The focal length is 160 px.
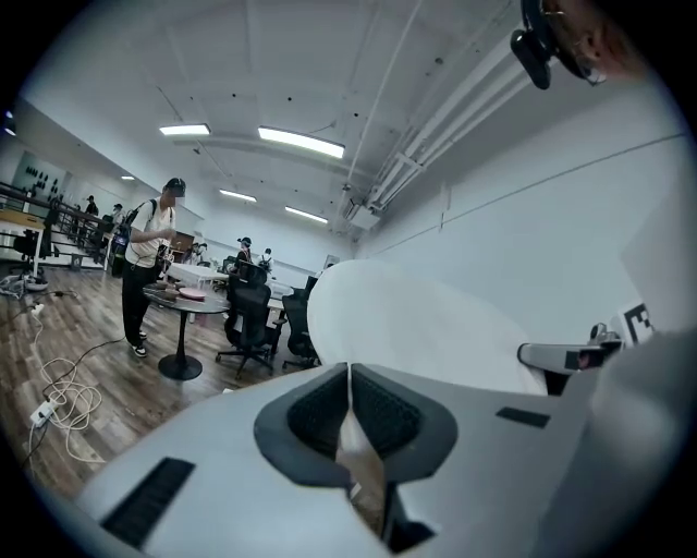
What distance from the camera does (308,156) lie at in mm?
2866

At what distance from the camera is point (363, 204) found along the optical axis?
3.41 metres

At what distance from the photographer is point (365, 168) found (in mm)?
3007

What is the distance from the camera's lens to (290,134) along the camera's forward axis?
66.15 inches

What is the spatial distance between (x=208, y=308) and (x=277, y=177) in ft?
13.55

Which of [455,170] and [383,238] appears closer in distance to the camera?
[455,170]

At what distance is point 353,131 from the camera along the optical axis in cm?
219.8

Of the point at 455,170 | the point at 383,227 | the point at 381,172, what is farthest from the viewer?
the point at 383,227

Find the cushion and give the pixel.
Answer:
(414, 328)

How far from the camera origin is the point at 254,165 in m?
3.40

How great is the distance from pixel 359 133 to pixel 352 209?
163.3cm

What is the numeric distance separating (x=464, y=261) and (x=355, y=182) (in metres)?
3.00

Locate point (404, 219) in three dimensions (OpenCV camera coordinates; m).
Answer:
(0.964, -1.049, 2.681)

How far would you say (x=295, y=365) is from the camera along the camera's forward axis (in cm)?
195.4

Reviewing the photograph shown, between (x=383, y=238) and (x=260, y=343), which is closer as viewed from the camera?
(x=260, y=343)

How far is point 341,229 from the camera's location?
18.148 feet

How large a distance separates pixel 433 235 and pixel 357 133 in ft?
7.14

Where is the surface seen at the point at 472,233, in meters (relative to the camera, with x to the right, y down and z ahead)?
(1.072, -0.403, 1.212)
